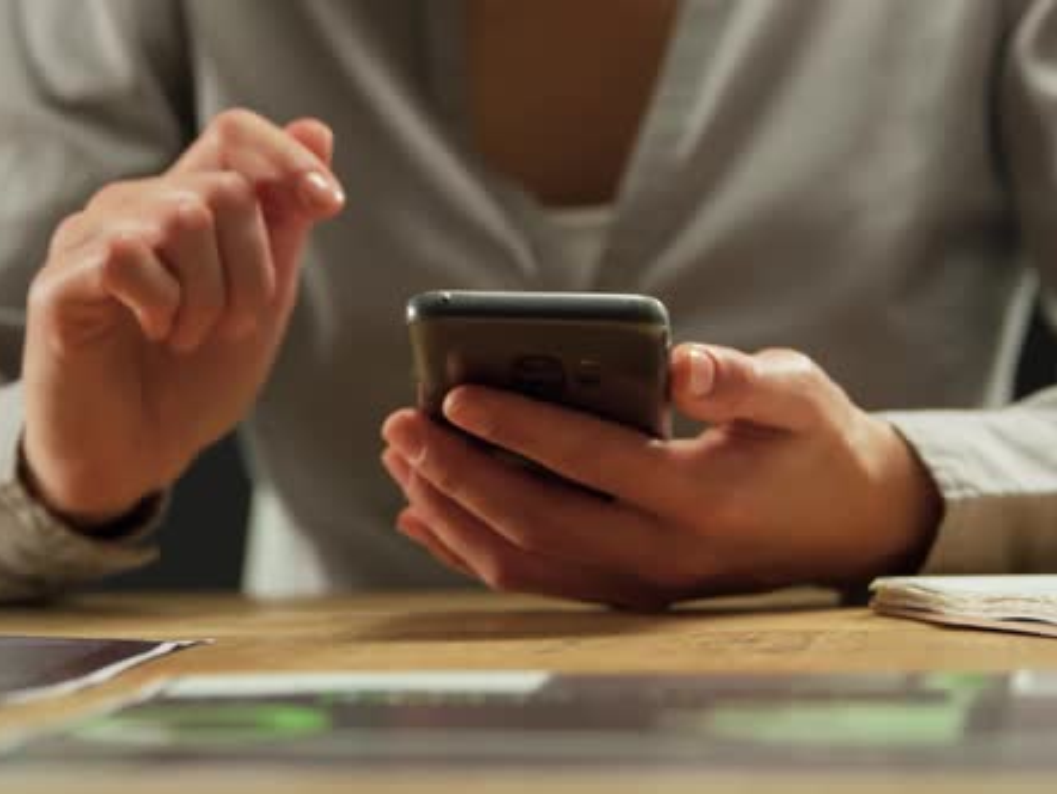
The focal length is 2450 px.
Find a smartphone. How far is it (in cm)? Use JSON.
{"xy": [546, 350], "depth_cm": 68.5}
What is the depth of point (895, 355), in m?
0.99
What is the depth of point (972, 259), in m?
1.01
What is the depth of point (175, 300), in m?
0.75
